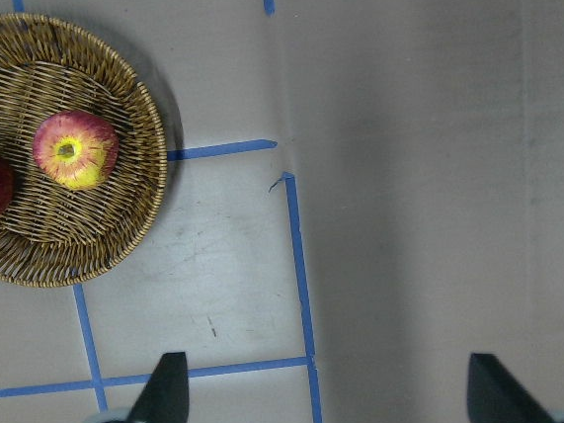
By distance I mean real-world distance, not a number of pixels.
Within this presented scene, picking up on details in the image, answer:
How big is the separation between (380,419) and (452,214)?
0.24 m

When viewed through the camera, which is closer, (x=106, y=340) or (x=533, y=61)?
(x=533, y=61)

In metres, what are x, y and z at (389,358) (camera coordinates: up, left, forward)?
(-0.158, -0.116, 0.492)

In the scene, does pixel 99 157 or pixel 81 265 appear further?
pixel 81 265

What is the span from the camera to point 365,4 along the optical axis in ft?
1.42

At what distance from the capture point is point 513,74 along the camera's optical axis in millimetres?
444

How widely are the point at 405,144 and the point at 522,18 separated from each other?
0.16 m

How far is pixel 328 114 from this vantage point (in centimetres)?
44.9

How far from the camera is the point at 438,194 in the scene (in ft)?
1.52

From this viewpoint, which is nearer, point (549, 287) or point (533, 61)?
point (533, 61)

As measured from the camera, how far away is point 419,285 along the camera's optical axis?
1.569 ft

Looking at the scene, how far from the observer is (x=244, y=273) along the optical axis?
47.5 cm

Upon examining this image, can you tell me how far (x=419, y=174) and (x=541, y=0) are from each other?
198 millimetres

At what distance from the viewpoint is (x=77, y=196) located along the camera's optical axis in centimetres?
45.5

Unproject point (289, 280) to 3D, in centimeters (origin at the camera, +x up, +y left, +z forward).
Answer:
(-7.2, -0.8, 47.7)

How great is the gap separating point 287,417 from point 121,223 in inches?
10.85

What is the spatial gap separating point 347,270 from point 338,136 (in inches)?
5.41

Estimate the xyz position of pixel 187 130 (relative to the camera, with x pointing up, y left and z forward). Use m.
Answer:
(0.079, 0.093, 0.451)

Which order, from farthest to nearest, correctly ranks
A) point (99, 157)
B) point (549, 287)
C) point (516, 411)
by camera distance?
point (549, 287) → point (99, 157) → point (516, 411)

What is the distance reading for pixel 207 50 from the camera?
439mm

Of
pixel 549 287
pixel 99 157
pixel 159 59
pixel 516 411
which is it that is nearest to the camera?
pixel 516 411

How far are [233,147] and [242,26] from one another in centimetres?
11.5

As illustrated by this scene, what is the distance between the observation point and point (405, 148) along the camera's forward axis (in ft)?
1.49
